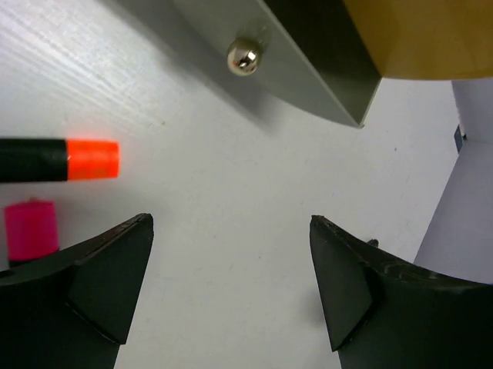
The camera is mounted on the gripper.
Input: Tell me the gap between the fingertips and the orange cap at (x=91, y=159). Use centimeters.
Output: approx. 10.7 cm
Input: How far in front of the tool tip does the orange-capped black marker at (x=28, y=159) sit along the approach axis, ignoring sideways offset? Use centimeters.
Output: approx. 3.9 cm
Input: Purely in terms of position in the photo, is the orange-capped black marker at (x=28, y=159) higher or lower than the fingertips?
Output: higher
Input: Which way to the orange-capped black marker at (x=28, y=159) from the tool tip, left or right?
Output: left
